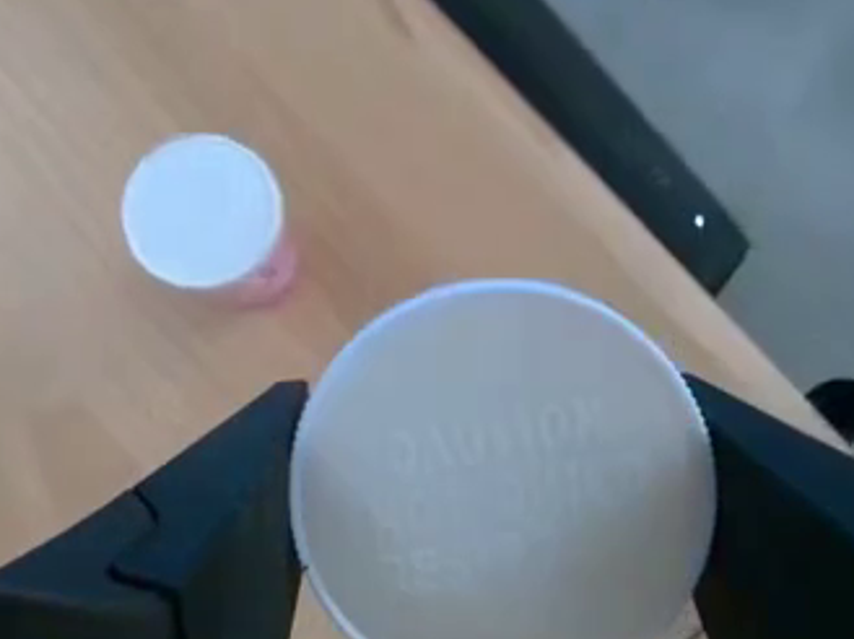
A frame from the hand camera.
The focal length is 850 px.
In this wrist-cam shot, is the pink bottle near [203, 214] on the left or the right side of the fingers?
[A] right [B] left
B
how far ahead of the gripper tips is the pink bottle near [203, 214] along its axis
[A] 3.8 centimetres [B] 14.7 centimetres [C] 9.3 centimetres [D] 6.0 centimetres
A
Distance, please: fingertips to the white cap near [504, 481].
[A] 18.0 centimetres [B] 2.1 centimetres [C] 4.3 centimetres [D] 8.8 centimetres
B
